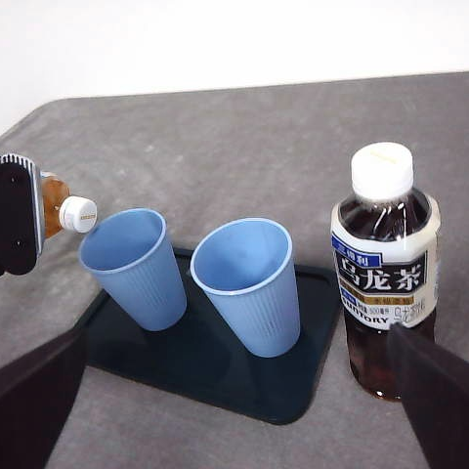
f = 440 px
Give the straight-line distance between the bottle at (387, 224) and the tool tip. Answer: around 13.6 centimeters
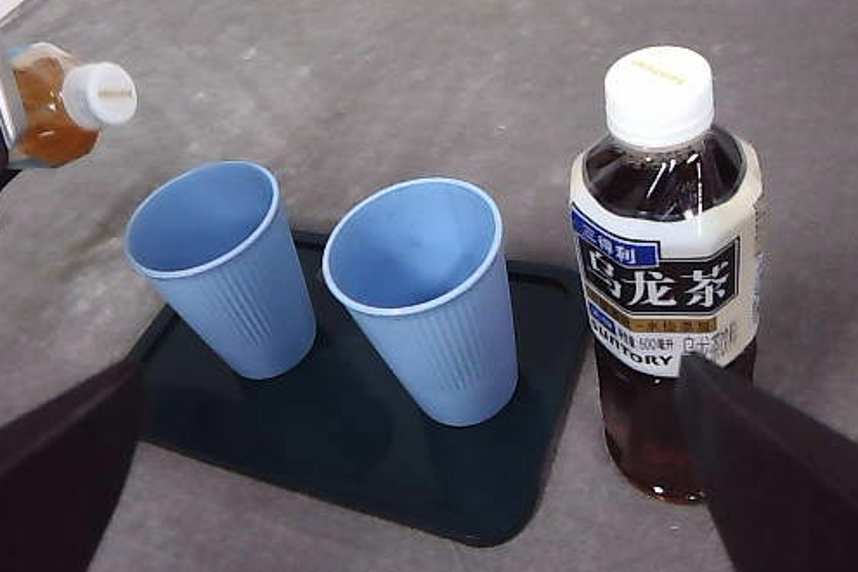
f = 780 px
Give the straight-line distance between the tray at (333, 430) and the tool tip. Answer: around 29.3 centimeters
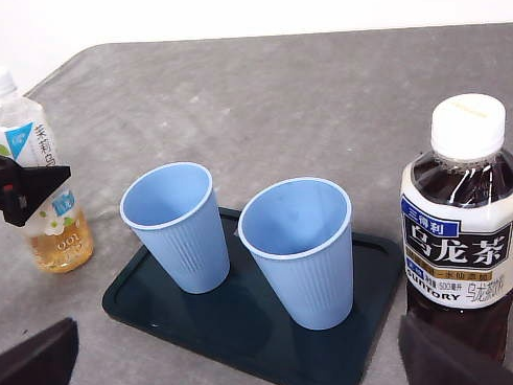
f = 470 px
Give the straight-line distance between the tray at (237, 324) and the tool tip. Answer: around 28.7 centimeters
